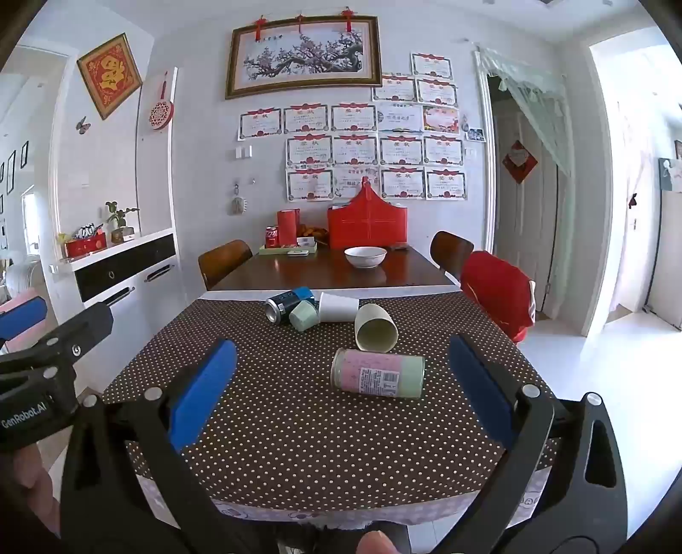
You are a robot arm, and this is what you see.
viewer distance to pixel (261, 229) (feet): 5.2
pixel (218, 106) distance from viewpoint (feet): 4.5
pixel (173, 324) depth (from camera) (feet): 1.9
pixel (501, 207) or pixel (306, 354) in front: pixel (306, 354)
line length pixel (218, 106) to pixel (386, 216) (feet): 4.3
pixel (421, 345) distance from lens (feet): 1.7
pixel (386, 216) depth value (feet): 4.5
